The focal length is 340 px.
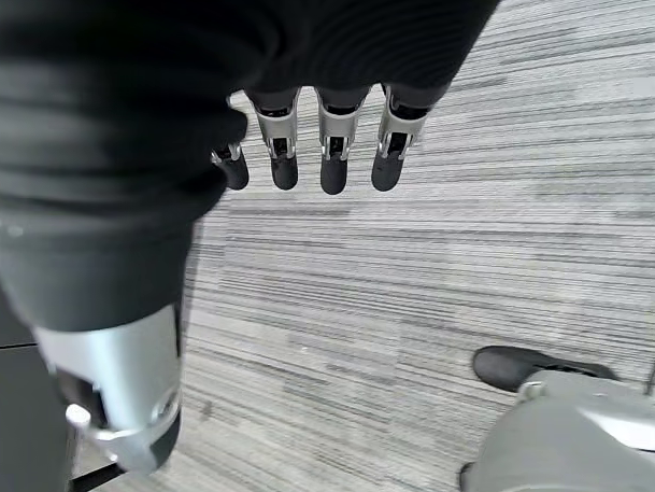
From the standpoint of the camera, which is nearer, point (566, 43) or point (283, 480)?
point (566, 43)

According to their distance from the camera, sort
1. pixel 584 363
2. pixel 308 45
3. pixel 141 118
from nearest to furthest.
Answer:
pixel 141 118, pixel 308 45, pixel 584 363

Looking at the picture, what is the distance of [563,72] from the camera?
558 millimetres

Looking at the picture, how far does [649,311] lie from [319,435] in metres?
0.552

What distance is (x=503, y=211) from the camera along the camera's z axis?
56.4 cm

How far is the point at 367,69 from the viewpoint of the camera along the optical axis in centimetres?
8.7

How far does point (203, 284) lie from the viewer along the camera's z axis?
85.1 centimetres

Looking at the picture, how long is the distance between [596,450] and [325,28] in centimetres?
22.4

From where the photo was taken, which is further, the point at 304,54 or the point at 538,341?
the point at 538,341

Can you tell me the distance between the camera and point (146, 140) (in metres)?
0.053

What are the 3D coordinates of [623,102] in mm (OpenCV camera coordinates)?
(420, -203, 519)

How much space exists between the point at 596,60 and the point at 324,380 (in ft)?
2.240

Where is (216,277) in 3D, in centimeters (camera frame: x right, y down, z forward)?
(-27.7, 7.8, 83.2)

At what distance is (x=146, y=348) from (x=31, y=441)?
0.745m

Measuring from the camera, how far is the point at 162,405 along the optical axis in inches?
3.09

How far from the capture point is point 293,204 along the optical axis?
29.64 inches

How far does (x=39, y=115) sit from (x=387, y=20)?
65mm

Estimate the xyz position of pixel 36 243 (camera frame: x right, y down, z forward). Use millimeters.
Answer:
(-47, 0, 52)

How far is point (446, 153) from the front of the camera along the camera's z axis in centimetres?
61.7

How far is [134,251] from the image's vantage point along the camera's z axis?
0.060 metres

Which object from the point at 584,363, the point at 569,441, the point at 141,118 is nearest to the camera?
the point at 141,118

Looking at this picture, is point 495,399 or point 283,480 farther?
point 283,480

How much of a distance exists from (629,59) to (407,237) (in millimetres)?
397
